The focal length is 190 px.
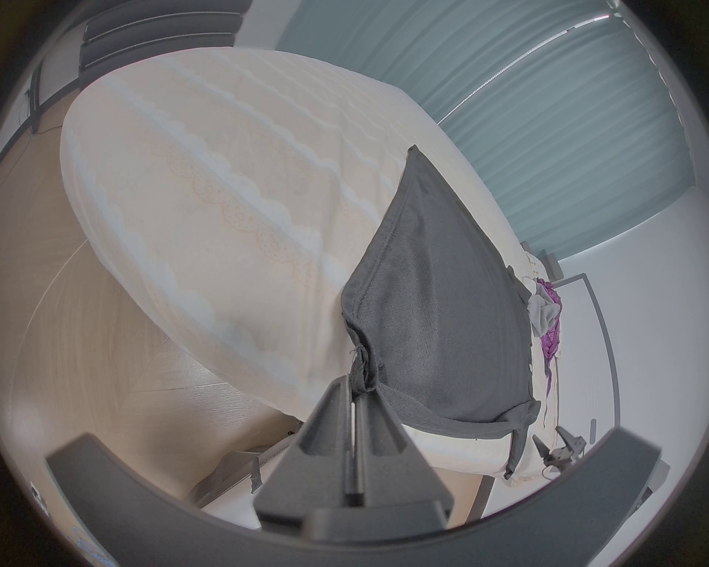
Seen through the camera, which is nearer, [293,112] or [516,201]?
[293,112]

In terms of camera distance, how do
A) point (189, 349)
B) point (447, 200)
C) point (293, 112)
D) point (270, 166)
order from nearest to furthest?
point (189, 349)
point (270, 166)
point (293, 112)
point (447, 200)

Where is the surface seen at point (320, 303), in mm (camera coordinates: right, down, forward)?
(-21, 13, 120)

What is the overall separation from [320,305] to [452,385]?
0.153 meters

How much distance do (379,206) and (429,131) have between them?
2.366 ft

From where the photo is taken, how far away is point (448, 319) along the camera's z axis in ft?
0.614

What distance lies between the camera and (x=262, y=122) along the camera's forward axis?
13.6 centimetres

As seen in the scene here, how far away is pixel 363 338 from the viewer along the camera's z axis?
106 mm

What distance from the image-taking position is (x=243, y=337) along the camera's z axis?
94mm

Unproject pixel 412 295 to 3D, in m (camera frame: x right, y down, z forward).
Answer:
(0.050, 0.011, 0.161)

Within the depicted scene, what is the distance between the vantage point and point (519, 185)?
3.769 ft

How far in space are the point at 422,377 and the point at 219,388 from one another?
472mm

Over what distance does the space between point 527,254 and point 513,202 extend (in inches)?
17.95

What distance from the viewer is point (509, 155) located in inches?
40.92

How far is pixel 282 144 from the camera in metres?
0.140

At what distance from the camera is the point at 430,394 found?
14.2 cm

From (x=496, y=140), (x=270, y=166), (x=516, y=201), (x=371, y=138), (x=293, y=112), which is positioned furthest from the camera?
(x=516, y=201)

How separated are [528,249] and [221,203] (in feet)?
6.709

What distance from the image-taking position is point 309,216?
0.436ft

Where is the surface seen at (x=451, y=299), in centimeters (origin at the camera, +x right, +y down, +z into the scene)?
(11.2, 1.9, 20.5)

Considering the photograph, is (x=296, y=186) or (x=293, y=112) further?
(x=293, y=112)

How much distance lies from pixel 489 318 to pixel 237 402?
0.562 meters

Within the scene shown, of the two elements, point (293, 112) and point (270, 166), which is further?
point (293, 112)
